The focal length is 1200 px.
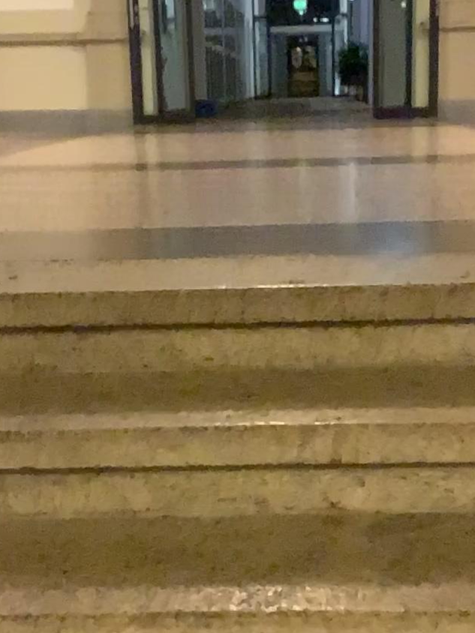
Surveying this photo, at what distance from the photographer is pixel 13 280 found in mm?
2206

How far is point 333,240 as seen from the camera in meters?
2.49

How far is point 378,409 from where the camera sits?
1833 millimetres

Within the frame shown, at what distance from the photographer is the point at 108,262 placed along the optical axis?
227 centimetres

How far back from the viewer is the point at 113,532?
1.79m

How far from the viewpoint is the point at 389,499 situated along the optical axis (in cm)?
180

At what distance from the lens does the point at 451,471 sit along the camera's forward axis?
5.94ft

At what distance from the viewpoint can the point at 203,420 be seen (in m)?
1.83

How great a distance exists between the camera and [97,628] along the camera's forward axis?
1.53m
